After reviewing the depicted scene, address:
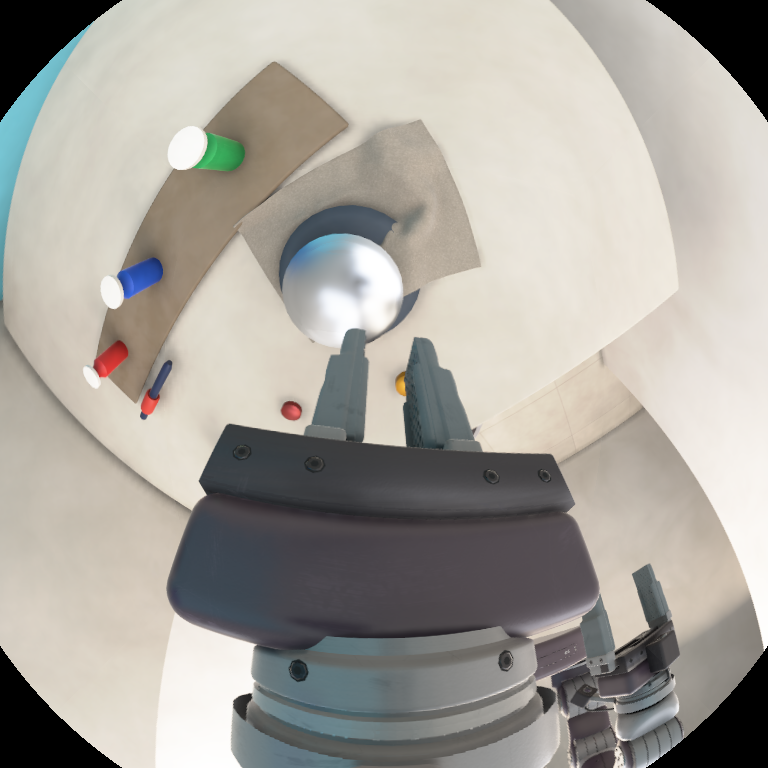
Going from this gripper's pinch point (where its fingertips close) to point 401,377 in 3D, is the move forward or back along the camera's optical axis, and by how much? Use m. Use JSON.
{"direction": "forward", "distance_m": 0.210}

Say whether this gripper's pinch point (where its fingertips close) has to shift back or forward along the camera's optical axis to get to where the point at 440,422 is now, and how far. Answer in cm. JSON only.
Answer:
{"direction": "back", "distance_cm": 5.9}

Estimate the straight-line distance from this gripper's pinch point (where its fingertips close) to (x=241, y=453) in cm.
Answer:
10.6

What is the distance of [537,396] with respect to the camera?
1329 millimetres

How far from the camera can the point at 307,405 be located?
0.404 m

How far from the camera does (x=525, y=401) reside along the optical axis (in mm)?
1347

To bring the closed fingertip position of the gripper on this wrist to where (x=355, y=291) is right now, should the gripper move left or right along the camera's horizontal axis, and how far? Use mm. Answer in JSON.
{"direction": "left", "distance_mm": 26}

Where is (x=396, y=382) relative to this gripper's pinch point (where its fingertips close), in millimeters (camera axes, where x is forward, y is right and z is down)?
(215, 15, 14)

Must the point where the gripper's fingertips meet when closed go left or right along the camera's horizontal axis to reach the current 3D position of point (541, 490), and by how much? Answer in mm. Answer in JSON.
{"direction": "right", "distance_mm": 40}

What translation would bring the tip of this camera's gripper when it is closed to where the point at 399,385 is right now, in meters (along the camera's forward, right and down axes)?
(0.214, 0.019, 0.018)

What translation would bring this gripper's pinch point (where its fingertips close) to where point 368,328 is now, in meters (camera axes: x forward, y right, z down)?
(0.101, -0.015, -0.035)

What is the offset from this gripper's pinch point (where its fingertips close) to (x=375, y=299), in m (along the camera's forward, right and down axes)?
(0.085, -0.009, -0.058)

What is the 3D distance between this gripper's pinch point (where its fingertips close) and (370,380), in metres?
0.227

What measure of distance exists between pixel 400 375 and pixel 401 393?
25 millimetres

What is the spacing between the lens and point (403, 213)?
0.826 ft

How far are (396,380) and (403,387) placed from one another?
0.043 ft

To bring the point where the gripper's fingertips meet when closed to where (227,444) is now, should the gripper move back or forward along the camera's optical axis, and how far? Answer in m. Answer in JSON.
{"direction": "back", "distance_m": 0.093}

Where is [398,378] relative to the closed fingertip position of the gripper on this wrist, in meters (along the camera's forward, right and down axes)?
(0.214, 0.018, 0.008)

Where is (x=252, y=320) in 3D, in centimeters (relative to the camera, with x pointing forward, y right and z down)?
(32.2, -16.7, -8.0)
